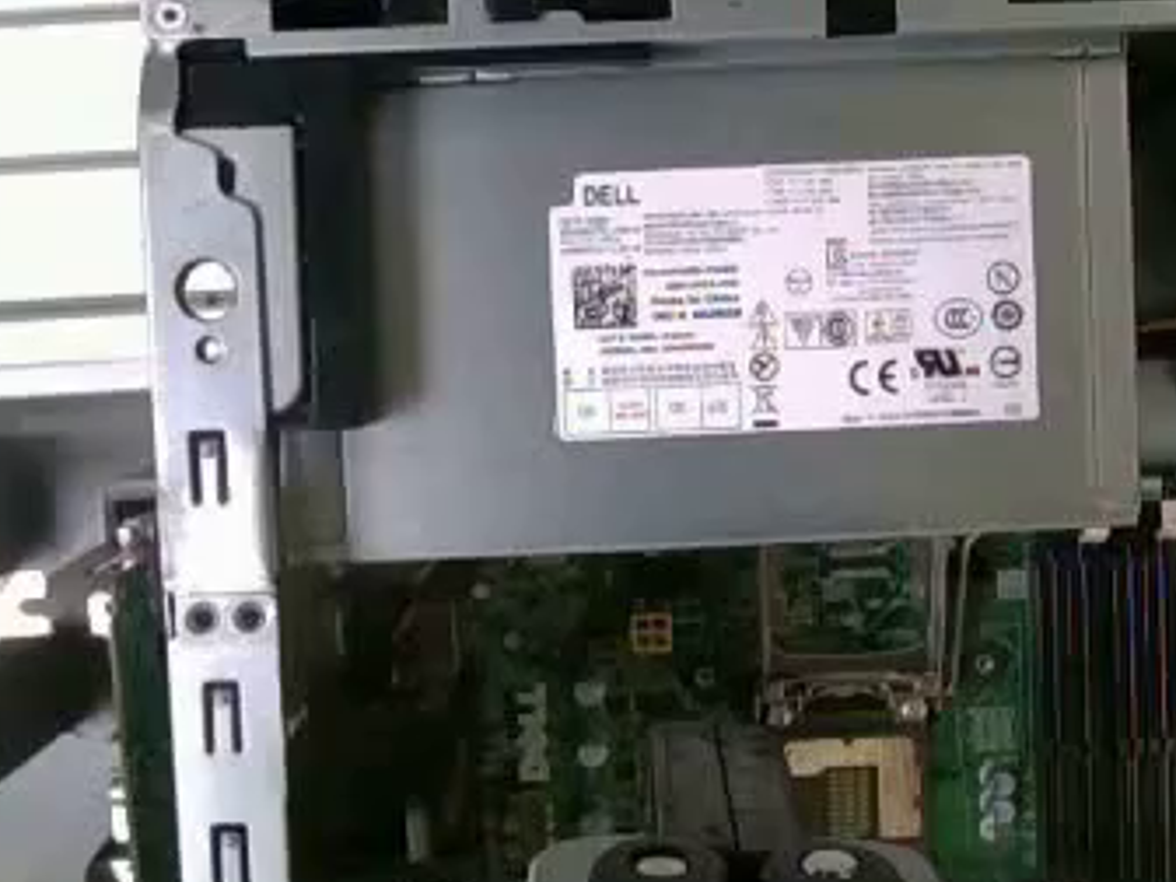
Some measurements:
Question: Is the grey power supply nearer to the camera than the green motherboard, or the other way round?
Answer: the grey power supply

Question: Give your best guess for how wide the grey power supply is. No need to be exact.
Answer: 77 millimetres

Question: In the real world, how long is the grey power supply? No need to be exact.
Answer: 122 millimetres

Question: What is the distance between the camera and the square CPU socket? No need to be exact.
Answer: 371 millimetres

